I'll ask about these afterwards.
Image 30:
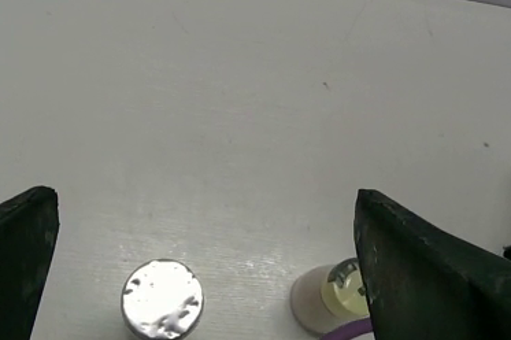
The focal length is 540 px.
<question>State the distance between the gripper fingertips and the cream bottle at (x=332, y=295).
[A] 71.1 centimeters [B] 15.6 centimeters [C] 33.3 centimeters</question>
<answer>C</answer>
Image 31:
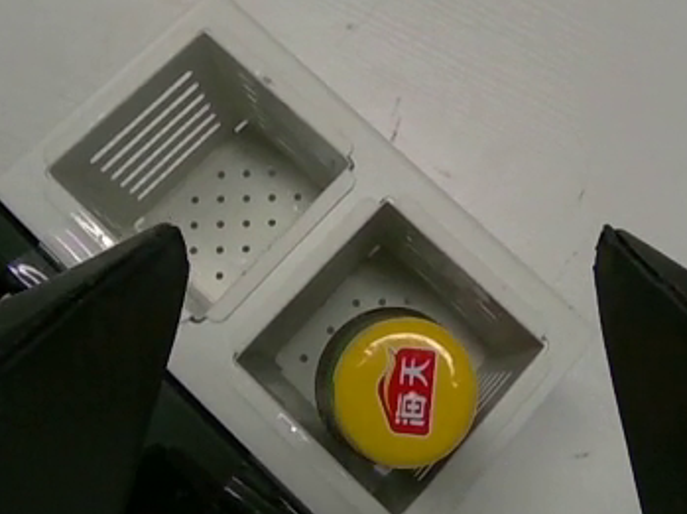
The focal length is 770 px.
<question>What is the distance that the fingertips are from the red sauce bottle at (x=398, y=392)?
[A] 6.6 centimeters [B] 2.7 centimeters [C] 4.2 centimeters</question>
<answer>C</answer>
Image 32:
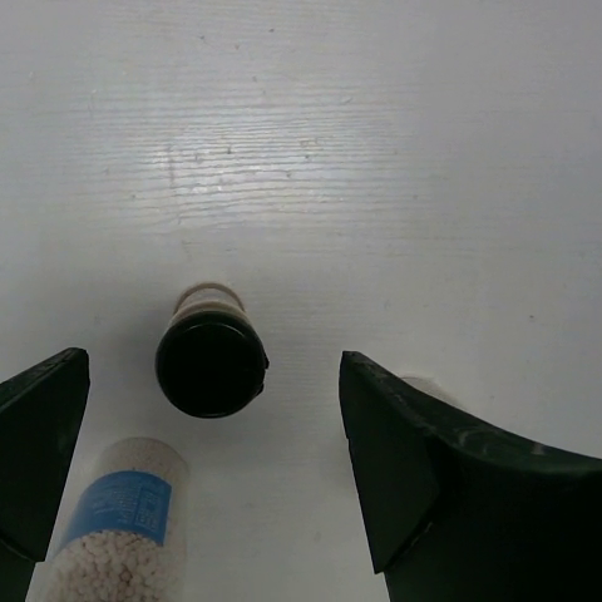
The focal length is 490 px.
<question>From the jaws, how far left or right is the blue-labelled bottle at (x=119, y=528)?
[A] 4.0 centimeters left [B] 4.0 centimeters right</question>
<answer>A</answer>
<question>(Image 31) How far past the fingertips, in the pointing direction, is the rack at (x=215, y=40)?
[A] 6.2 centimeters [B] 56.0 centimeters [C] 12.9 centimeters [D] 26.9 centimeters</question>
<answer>C</answer>
